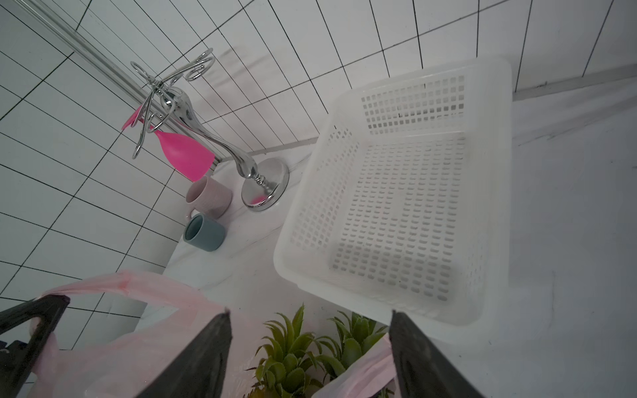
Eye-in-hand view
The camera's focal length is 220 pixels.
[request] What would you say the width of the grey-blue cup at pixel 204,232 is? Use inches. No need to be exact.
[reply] 4 in
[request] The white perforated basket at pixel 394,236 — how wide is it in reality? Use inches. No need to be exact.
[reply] 11 in
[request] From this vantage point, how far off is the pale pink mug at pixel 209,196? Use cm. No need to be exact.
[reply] 61 cm
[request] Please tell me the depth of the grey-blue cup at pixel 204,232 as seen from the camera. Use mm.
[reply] 546 mm
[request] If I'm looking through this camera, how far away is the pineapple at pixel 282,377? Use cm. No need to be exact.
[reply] 27 cm
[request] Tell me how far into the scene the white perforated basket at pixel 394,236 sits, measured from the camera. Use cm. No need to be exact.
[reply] 35 cm
